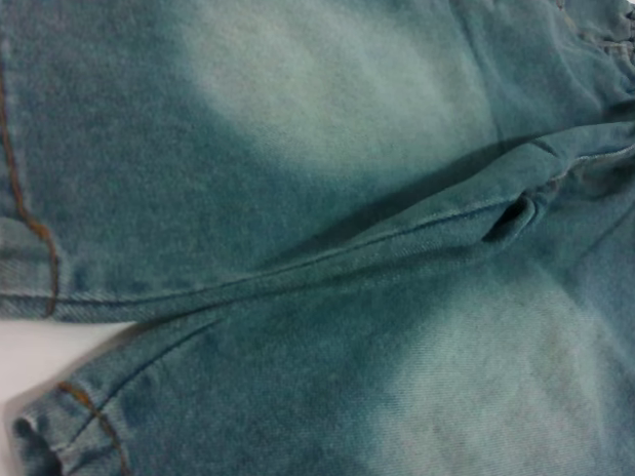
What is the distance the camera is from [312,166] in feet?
0.783

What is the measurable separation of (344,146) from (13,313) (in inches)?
5.48

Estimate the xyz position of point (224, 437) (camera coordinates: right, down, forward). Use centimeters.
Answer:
(-2.7, 5.7, 18.0)

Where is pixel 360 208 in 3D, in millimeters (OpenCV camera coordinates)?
(17, -12, 247)

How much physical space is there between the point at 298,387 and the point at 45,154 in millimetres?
104

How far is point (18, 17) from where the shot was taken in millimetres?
191

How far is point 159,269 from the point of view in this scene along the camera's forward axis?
0.188 meters

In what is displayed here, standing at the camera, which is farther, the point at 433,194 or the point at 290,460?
the point at 433,194

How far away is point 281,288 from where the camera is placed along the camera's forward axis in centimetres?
20.8

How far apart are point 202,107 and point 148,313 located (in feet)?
0.259

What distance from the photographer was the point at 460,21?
0.336 m

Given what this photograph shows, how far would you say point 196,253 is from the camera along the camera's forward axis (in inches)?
7.77

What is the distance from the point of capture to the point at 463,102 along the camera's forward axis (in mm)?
311

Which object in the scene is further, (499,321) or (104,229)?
(499,321)

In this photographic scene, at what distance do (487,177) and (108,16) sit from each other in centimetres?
16.7

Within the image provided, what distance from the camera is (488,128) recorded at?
316 millimetres

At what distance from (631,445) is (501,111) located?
17.2 centimetres

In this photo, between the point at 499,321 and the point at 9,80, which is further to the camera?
the point at 499,321

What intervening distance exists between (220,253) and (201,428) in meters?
0.055

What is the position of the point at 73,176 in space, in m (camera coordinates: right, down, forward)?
(-0.072, -0.018, 0.185)

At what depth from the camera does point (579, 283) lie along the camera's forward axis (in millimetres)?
305
